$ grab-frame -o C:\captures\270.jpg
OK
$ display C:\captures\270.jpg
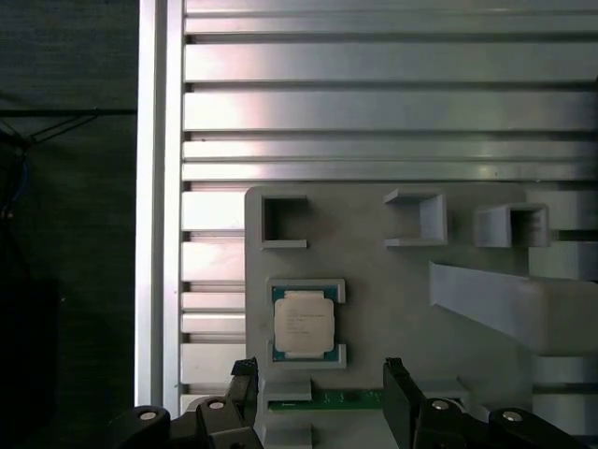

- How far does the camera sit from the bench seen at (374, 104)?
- 11.6 in.
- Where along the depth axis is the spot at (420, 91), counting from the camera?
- 11.6 in.
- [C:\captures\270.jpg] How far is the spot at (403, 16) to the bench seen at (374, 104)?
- 3.0 in.
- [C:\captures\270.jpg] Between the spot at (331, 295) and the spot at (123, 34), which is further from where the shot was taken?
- The spot at (123, 34).
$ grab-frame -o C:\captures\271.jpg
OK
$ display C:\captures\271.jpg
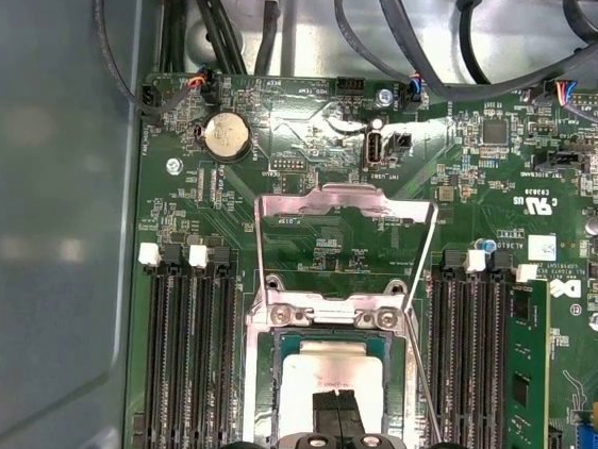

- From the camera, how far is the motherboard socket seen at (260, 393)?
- 7.2 in.
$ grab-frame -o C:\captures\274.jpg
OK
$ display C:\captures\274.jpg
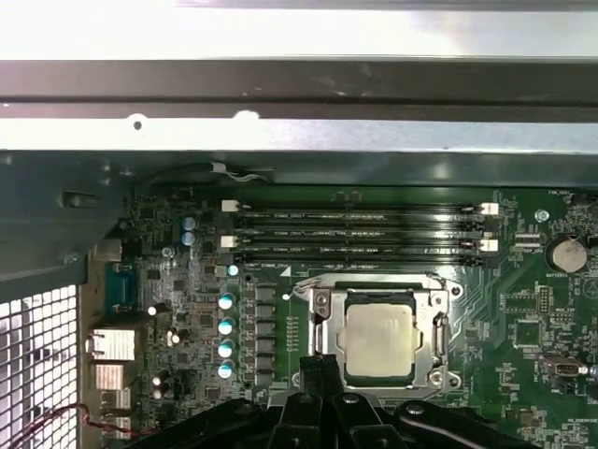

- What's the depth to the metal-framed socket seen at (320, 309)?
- 8.8 in.
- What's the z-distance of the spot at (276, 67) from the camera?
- 3.0 in.
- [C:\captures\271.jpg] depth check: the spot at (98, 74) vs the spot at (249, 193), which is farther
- The spot at (249, 193).
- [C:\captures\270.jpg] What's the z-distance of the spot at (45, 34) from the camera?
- 46.8 in.
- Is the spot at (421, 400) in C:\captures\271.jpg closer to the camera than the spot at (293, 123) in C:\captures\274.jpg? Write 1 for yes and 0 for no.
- 0
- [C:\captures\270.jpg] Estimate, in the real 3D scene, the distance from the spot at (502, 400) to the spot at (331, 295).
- 6.1 in.
